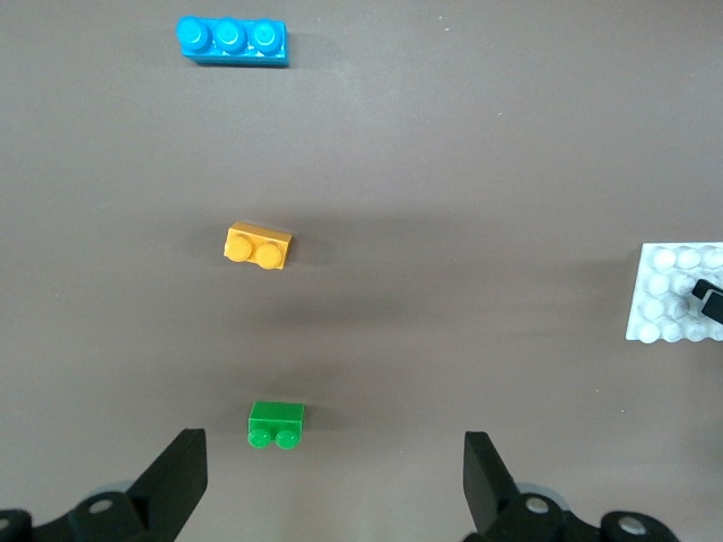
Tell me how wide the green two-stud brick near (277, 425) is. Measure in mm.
63 mm
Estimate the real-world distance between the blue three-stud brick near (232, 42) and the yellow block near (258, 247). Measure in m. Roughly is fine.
0.19 m
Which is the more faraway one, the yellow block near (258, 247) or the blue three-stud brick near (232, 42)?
The yellow block
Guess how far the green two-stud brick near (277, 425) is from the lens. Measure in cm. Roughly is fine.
52 cm
